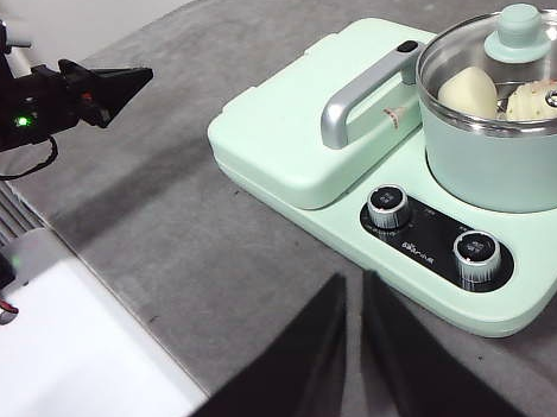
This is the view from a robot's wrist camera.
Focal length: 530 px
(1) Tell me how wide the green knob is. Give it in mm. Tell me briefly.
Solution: Best guess: 39 millimetres.
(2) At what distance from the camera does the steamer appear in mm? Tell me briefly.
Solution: 383 millimetres or so.
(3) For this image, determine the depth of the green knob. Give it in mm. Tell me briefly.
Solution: About 389 millimetres from the camera.
